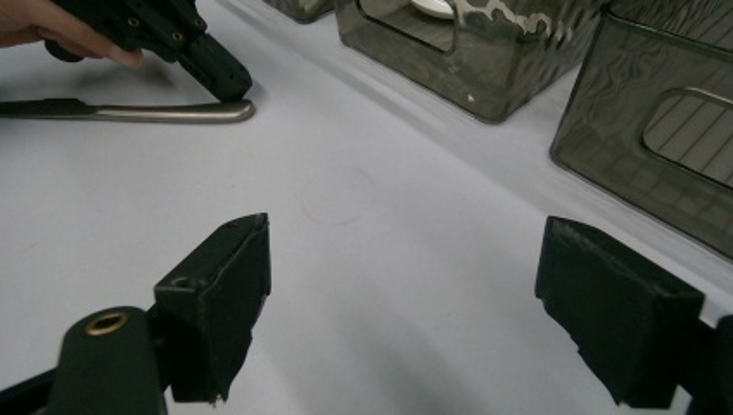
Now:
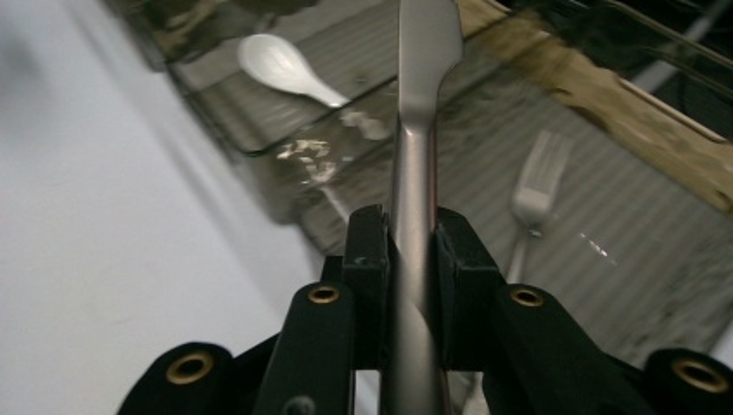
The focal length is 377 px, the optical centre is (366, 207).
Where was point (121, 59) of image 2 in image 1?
[265, 18]
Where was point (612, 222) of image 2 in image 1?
out of view
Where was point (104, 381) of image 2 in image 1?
[345, 280]
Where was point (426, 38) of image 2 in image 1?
out of view
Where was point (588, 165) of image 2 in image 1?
out of view
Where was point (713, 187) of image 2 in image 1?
out of view
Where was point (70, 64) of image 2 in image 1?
[217, 28]
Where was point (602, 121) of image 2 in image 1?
out of view
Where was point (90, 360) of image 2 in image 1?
[321, 261]
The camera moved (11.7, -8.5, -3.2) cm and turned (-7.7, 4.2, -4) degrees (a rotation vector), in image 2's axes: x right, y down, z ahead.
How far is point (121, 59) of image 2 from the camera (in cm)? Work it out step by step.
In image 1: (265, 18)
Lens distortion: small
Without the rotation = (265, 18) rotated by (7.7, -4.2, 4) degrees = (242, -64)
Parallax in y = -64 − 59 = -123 px
Pixels from centre = -64 − 207 = -271 px
Depth = (focal length × move down − pixels from centre × move ahead) / parallax = (377 × (-8.5) − (-271) × (-3.2)) / (-123) = (-3204.5 − 867.2) / (-123) = -4071.7 / (-123) = 33.1 cm
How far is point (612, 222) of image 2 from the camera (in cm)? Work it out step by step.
In image 1: out of view, so can't triangulate
Estimated depth ≈ 24.9 cm
